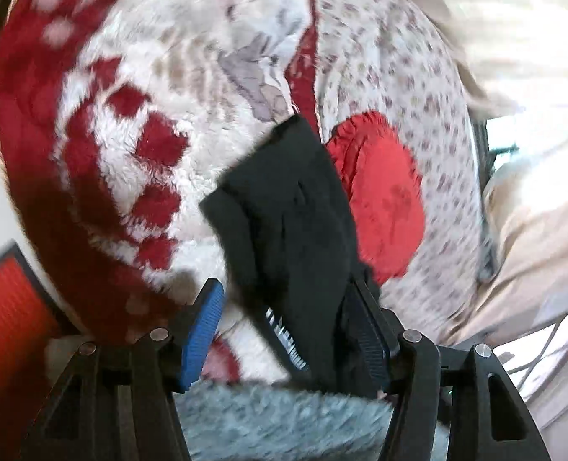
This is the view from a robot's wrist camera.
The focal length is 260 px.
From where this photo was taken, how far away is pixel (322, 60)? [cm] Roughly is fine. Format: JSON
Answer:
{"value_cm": 51}
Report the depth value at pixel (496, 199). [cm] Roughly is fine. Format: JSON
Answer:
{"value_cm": 88}
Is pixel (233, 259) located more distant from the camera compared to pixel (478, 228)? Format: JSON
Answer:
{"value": false}
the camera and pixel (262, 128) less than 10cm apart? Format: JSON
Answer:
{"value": false}
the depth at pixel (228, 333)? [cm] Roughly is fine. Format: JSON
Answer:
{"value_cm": 16}
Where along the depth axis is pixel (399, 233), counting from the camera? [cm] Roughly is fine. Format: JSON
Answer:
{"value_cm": 58}
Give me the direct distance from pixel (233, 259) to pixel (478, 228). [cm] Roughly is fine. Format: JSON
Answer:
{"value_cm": 103}
